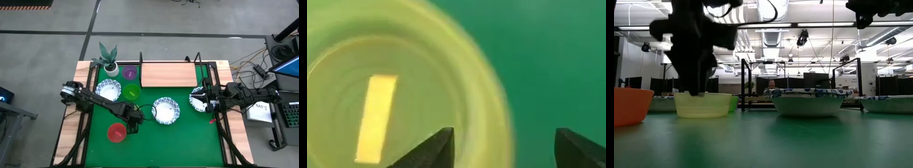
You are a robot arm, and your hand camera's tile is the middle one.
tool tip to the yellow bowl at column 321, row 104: 0.10 m
